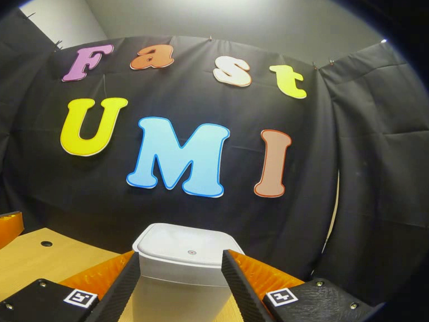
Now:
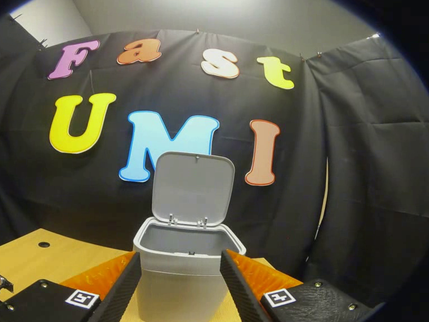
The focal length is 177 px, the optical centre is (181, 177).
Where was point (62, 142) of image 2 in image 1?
[72, 144]
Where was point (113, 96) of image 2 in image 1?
[125, 101]
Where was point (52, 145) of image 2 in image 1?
[62, 146]
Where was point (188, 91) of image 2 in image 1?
[200, 98]
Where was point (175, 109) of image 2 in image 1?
[186, 116]
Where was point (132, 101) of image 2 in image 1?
[144, 107]
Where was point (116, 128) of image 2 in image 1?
[126, 133]
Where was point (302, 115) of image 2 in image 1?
[314, 125]
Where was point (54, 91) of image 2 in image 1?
[67, 93]
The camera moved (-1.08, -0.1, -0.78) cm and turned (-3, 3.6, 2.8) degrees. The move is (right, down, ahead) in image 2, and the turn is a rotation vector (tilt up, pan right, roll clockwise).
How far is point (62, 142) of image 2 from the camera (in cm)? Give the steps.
Same point in image 1: (72, 144)
Lens distortion: too large to triangulate
Depth ≈ 59.5 cm
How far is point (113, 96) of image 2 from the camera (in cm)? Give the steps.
Same point in image 1: (125, 101)
Lens distortion: too large to triangulate
Depth ≈ 61.9 cm
